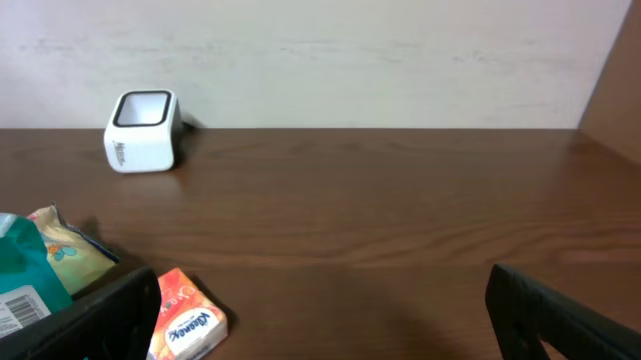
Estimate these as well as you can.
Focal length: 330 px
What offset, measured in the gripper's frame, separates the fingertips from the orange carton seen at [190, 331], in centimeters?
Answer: 9.1 cm to the left, 12.3 cm down and 9.1 cm forward
